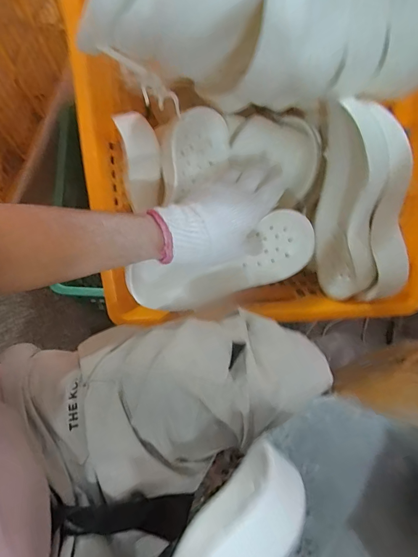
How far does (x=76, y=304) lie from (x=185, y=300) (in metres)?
0.735

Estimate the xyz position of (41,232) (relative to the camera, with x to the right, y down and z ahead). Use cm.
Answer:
(-15.7, -4.3, 31.6)

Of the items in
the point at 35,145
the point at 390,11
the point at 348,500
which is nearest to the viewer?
the point at 390,11

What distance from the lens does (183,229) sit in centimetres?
36.3

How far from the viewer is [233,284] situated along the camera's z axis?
49.1cm

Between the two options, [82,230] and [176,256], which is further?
[176,256]

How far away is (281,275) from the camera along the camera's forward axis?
0.509 metres

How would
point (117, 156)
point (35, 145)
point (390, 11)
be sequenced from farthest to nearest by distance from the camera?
point (35, 145)
point (117, 156)
point (390, 11)

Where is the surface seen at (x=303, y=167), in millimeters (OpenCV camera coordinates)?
(157, -184, 557)

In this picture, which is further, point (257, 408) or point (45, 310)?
point (45, 310)

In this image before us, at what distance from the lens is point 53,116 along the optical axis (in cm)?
79.3

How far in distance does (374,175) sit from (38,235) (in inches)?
15.29

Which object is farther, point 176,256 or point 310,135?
point 310,135

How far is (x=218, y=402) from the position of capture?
351mm

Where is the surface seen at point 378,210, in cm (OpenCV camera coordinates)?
(22.0, -8.9, 43.6)

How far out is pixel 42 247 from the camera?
12.55 inches

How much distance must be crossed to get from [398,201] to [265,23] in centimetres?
25.9

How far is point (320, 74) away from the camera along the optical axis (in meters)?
0.385

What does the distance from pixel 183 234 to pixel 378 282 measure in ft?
1.007

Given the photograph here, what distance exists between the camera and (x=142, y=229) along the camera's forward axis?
0.347 metres

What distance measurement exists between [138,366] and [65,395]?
0.087 metres

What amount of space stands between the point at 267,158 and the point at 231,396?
13.44 inches

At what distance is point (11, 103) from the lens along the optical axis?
2.159ft
